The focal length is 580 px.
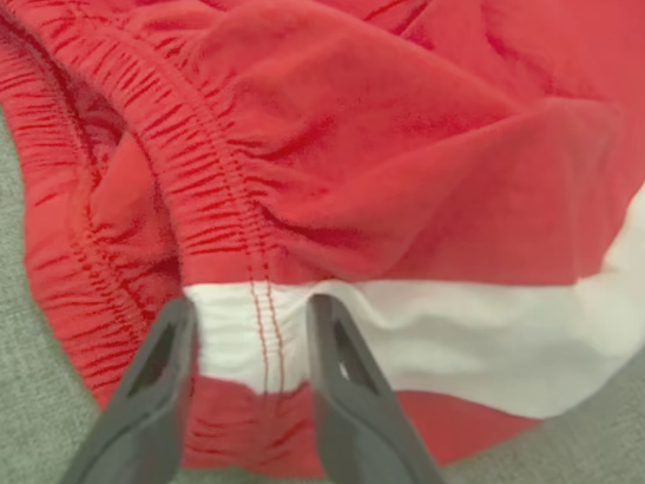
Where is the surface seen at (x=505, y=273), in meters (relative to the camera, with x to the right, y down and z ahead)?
(0.038, 0.007, 0.126)

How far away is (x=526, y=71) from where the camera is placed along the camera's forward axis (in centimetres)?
19.2

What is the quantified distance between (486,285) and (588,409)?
0.062 meters

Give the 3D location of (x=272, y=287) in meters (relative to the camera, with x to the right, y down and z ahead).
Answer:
(-0.010, 0.009, 0.114)

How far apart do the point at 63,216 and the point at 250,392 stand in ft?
0.201

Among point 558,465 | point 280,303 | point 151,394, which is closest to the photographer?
point 151,394

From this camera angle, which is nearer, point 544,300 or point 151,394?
point 151,394

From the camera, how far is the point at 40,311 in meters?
0.121

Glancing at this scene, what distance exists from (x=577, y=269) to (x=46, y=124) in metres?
0.136

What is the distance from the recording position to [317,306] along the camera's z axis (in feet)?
0.347

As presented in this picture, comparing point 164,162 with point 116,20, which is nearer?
point 164,162

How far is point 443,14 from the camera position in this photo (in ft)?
0.603

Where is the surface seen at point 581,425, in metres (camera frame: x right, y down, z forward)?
(0.068, 0.049, 0.156)

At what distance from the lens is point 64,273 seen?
0.397ft

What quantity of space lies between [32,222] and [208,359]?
5.5 centimetres

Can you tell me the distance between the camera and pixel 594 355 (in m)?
0.136

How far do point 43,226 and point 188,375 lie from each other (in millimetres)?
59

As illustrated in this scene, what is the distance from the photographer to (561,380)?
0.138 meters

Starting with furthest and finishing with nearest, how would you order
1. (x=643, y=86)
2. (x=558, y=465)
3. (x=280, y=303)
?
(x=643, y=86)
(x=558, y=465)
(x=280, y=303)

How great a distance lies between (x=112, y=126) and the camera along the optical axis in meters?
0.154

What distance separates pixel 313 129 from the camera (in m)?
0.125

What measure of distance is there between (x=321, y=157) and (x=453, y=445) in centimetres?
7.4

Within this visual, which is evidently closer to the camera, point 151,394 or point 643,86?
point 151,394
